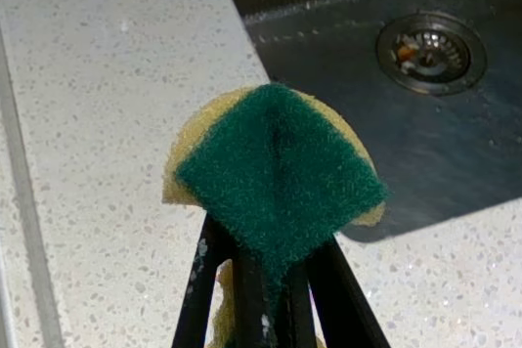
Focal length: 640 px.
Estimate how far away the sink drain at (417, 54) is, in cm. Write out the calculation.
True size ≈ 11.6 cm
Edge pixels: (377, 54), (484, 54)
Size in pixels = 484 - 377 = 107 px
Depth = focal length · true size / size in pixels = 640 · 11.6 / 107 = 69.4 cm
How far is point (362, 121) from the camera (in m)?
0.656
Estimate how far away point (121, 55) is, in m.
0.413
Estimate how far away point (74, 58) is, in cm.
41.2
